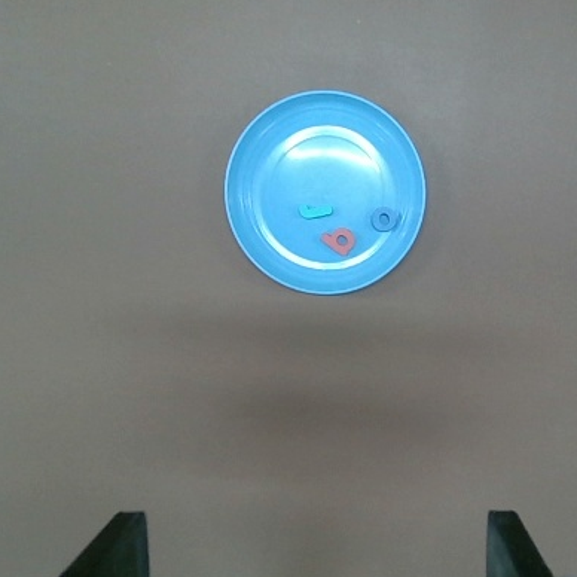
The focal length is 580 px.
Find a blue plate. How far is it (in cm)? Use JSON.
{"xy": [326, 194], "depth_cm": 58.3}
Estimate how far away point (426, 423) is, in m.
0.636
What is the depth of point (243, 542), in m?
0.664
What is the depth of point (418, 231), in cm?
59.5
